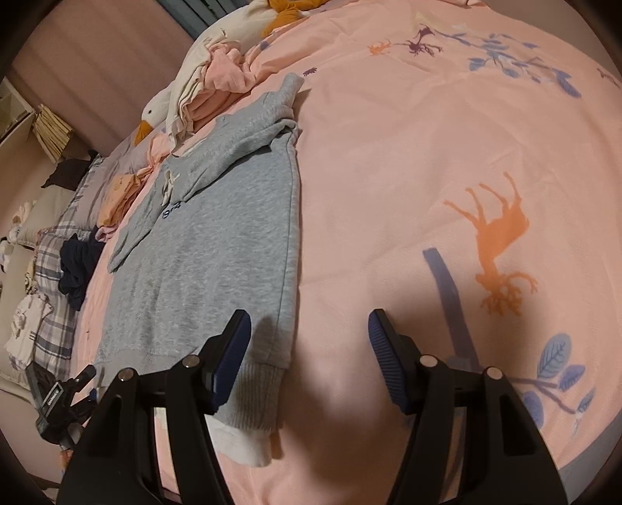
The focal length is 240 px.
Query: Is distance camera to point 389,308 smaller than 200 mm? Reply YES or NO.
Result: YES
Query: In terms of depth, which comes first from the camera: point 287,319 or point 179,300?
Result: point 287,319
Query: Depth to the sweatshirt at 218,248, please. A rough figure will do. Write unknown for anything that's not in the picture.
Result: ~194 mm
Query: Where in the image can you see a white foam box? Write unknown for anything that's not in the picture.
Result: unknown
